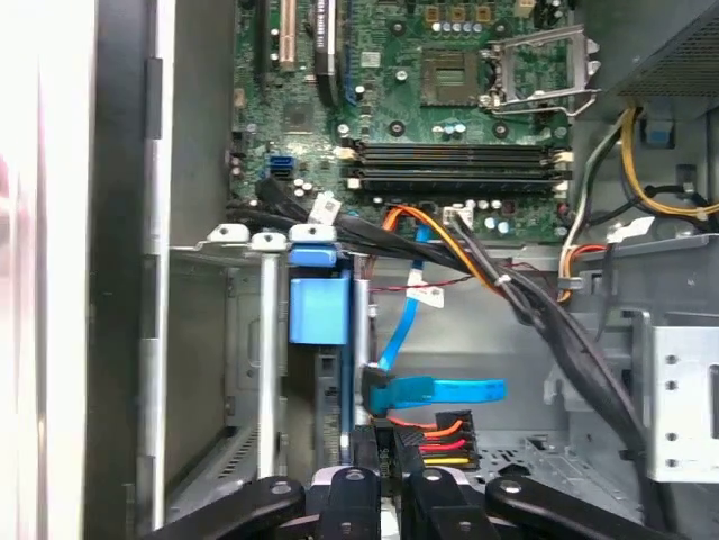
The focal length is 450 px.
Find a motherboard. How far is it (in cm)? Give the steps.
Pixel: (363, 96)
Endpoints: (234, 119), (569, 122)
Size in pixels = √((569 − 234)² + (122 − 119)²) = 335 px
Actual size ≈ 24.5 cm
Depth = focal length × actual size / size in pixels = 450 × 24.5 / 335 = 32.9 cm
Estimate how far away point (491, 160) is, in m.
0.314
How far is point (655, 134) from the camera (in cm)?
33.2
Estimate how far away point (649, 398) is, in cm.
17.8
